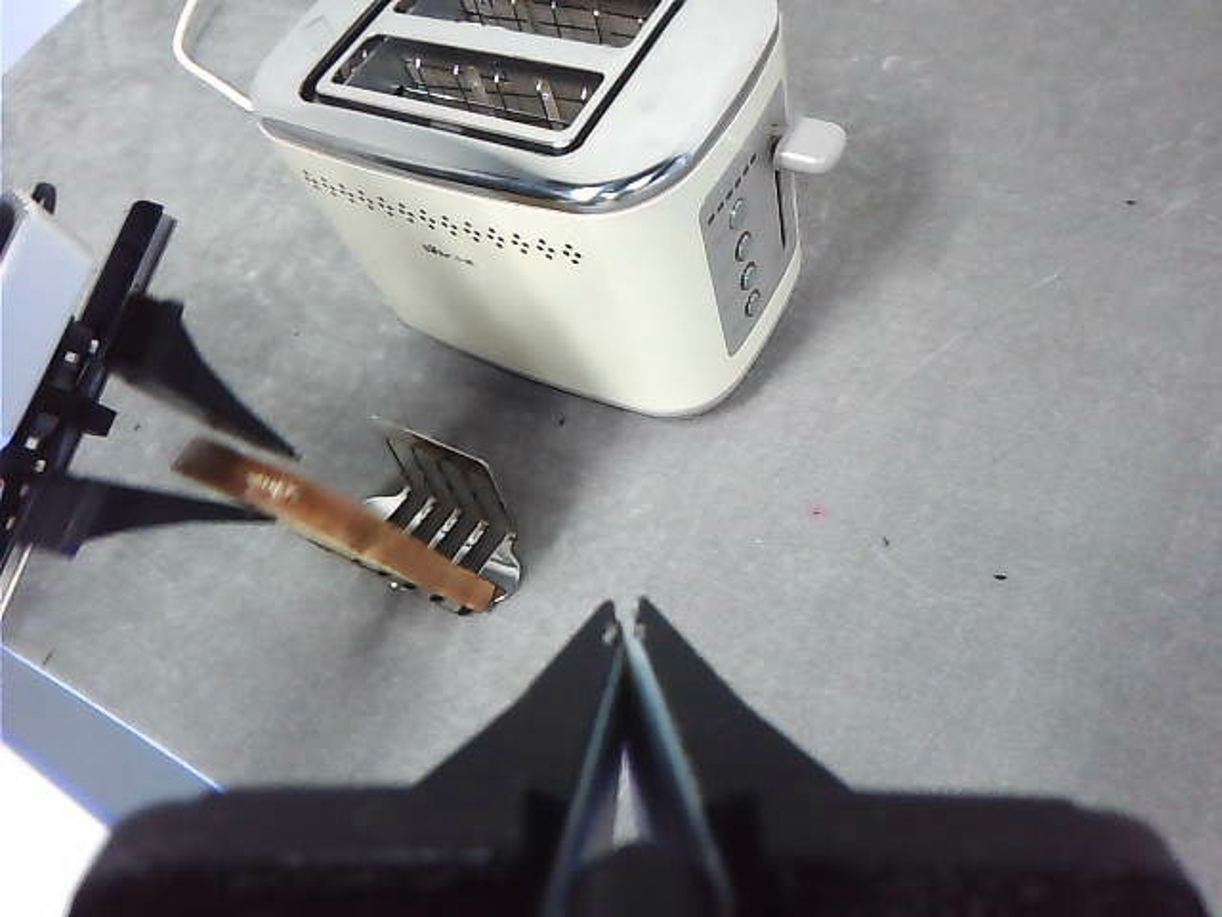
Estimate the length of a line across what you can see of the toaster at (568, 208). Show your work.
Real span ≈ 24.4 cm
Edges: (319, 208), (795, 208)
Span in the image = 795 - 319 = 476 px
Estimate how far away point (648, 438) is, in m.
0.49
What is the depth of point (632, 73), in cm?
35.8
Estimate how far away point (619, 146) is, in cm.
33.9
